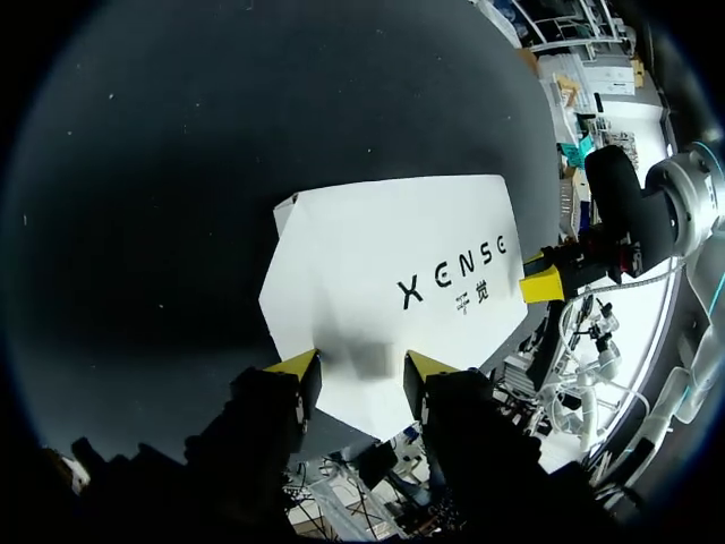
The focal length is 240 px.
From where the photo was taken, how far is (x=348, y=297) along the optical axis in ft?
0.351

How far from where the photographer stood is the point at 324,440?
180mm

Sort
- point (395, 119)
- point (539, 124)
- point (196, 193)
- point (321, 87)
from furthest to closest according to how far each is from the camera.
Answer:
point (539, 124) → point (395, 119) → point (321, 87) → point (196, 193)

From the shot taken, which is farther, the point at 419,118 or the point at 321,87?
the point at 419,118

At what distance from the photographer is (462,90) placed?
0.650 feet

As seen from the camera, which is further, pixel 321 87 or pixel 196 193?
pixel 321 87

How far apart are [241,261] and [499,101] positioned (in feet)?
1.219

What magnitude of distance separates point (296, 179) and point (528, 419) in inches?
93.65

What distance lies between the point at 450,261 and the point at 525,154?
0.313 meters

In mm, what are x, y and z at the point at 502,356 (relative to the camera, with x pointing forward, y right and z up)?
(370, 257, -167)

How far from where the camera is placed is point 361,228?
0.111m

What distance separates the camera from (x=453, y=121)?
19.6 centimetres

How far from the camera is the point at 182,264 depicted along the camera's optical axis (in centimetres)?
10.7

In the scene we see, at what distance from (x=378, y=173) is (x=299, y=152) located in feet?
0.196

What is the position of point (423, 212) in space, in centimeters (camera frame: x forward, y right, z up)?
(13.3, 3.4, 3.1)

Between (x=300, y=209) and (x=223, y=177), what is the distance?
5.9 centimetres

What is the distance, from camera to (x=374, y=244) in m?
0.114

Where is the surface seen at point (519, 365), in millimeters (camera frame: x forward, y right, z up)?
(1123, 927, -591)

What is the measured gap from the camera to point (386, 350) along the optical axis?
4.56 inches

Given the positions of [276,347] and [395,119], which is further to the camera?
[395,119]

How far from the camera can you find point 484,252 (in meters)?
0.165

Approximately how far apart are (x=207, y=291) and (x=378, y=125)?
6.37 inches

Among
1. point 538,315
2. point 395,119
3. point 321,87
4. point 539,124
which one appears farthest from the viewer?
point 538,315
